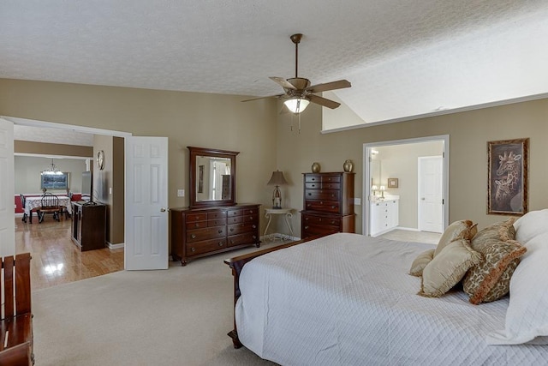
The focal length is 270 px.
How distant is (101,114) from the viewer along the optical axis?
12.9 feet

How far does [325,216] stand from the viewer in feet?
16.7

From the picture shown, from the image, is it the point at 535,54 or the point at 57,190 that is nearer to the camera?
the point at 535,54

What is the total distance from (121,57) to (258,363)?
336 cm

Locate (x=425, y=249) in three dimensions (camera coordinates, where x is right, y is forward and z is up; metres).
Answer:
(1.39, 2.53, -0.61)

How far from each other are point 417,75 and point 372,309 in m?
4.87

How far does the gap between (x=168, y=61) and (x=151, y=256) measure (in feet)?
9.08

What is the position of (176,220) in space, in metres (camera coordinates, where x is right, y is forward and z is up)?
(-1.58, 4.47, -0.61)

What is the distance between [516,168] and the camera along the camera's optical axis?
139 inches

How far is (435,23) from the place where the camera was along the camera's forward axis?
2.87 meters

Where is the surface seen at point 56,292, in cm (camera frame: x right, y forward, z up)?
(-259, 327, -130)

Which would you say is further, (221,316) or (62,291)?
(62,291)

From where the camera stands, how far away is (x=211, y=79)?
418 centimetres

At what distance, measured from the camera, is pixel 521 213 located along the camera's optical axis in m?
3.51

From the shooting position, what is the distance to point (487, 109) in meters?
3.75

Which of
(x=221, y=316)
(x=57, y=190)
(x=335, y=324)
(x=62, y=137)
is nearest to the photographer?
(x=335, y=324)

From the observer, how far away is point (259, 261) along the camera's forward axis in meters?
2.04

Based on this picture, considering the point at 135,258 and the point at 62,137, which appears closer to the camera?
the point at 135,258

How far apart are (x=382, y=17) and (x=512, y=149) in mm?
2511

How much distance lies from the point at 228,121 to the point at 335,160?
2239mm

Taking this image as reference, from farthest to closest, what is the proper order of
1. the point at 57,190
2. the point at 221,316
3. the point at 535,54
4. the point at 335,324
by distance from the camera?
the point at 57,190
the point at 535,54
the point at 221,316
the point at 335,324

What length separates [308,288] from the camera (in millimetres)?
1689

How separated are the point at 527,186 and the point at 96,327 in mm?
5075
